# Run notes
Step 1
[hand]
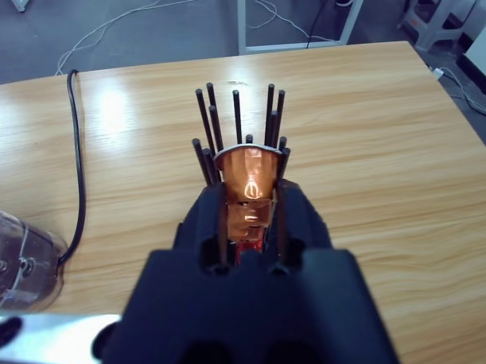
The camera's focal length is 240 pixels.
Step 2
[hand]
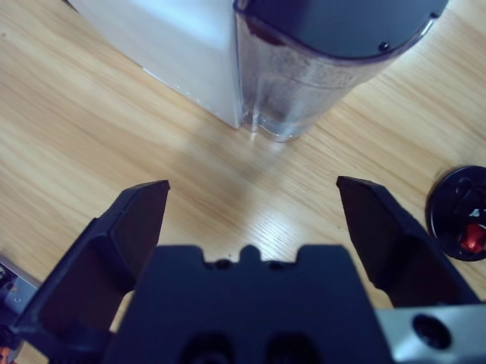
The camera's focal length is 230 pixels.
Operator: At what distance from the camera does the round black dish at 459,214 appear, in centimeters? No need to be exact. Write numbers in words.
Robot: Twenty-five centimetres
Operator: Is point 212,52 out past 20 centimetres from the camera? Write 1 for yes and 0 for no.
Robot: 0
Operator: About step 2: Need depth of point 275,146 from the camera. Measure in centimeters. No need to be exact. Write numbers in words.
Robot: Twenty-six centimetres
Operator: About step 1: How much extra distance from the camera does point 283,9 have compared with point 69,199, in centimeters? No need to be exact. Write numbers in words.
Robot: One hundred sixty-nine centimetres
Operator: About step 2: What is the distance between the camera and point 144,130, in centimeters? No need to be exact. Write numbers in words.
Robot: Twenty-five centimetres
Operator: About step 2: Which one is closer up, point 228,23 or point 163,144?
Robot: Point 228,23
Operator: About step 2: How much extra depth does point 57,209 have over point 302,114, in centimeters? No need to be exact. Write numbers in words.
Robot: Ten centimetres
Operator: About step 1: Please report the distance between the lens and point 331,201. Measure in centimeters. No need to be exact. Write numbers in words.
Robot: Thirty-two centimetres
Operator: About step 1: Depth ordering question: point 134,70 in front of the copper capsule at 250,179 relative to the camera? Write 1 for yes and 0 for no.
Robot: 0
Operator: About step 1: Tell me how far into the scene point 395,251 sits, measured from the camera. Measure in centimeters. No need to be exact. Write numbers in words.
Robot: Twenty-eight centimetres
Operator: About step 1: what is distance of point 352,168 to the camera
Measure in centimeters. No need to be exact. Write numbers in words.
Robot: Thirty-four centimetres
